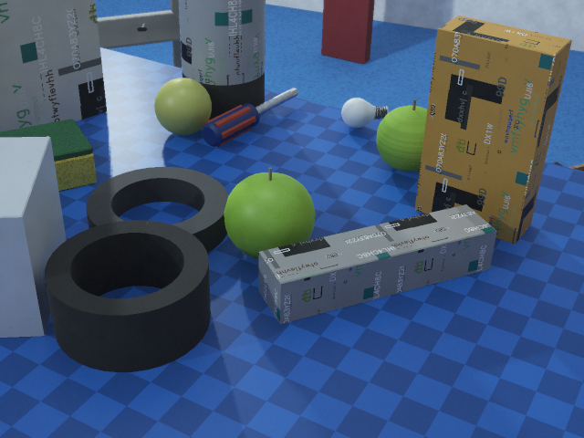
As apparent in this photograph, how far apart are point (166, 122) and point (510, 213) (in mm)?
341

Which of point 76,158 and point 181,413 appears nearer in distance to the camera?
point 181,413

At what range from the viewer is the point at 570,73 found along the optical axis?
3.057m

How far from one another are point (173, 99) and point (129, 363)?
329 mm

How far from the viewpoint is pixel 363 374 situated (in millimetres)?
529

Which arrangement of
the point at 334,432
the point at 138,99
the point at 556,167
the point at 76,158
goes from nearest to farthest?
the point at 334,432 < the point at 76,158 < the point at 556,167 < the point at 138,99

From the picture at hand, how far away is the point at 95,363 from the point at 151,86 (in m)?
0.461

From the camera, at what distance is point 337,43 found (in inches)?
121.64

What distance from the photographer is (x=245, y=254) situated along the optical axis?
64.0cm

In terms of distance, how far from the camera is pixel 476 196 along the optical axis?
2.167ft

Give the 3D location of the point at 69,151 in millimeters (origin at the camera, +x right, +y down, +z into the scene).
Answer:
(-193, -58, 699)

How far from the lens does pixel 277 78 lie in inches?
116.07

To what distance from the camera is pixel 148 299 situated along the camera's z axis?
51.2 centimetres

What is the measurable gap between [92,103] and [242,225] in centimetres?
31.7

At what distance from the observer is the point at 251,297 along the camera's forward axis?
59.4 centimetres

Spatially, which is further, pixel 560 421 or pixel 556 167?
pixel 556 167

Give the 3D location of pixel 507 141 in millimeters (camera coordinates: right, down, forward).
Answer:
(167, -60, 623)
